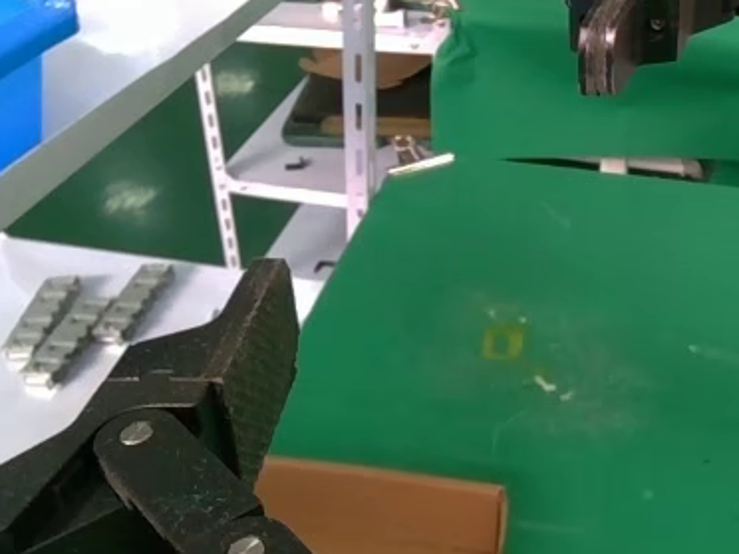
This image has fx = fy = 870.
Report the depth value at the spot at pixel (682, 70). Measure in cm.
Roughly 137.1 centimetres

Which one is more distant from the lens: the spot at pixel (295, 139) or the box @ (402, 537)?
The spot at pixel (295, 139)

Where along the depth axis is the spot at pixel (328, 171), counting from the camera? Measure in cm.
Roughly 198.0 centimetres

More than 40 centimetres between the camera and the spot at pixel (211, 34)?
Yes

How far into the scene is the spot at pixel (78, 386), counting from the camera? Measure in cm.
Roughly 85.0 centimetres

